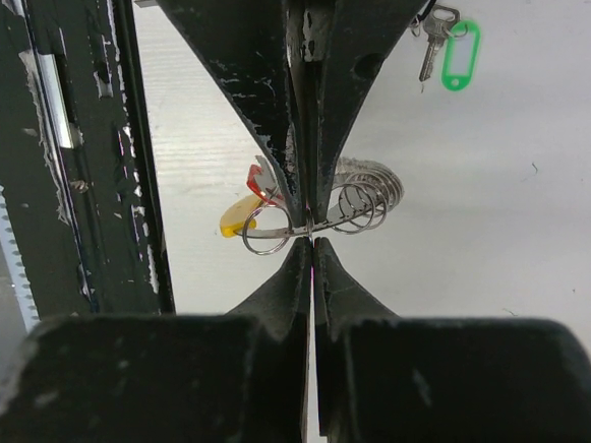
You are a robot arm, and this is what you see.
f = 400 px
Input: Would moving the green tag left or right bring it to the horizontal centre of the image?
A) left
B) right
Output: A)
Input: With the gripper camera view in mind, would the green tag be wider than 2 inches?
A) Yes
B) No
Output: B)
Input: Determine whether the silver key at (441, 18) must move left or right to become horizontally centred in the image.
A) right
B) left
Output: B)
